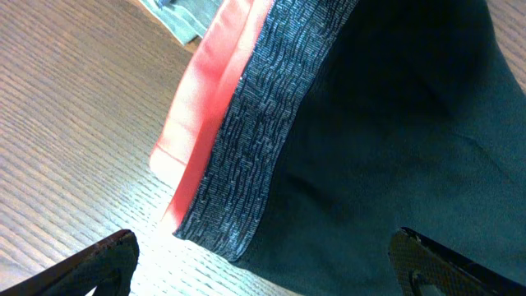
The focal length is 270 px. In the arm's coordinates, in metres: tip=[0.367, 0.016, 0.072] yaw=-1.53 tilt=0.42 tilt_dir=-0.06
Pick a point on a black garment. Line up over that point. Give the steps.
Black garment: at (403, 155)
Going straight down, the gripper lands at: (258, 195)
Offset right in the picture ≈ 0.096 m
Offset up in the picture ≈ 0.027 m
Picture right, in the arm's axes = (cos(yaw), sin(yaw)) = (cos(-1.53), sin(-1.53)) = (0.041, -0.999)
Picture up, in the arm's axes = (-sin(yaw), cos(yaw)) = (0.999, 0.041)
Move = offset right * picture right + offset up * picture up = 0.096 * (0.041, -0.999) + 0.027 * (0.999, 0.041) = (0.031, -0.095) m
Goal = tip + move = (0.367, 0.016) + (0.031, -0.095) = (0.398, -0.079) m
Distance to move = sqrt(0.031^2 + (-0.095)^2) = 0.100 m
Already lined up (within 0.02 m)? 0.100 >= 0.02, so no
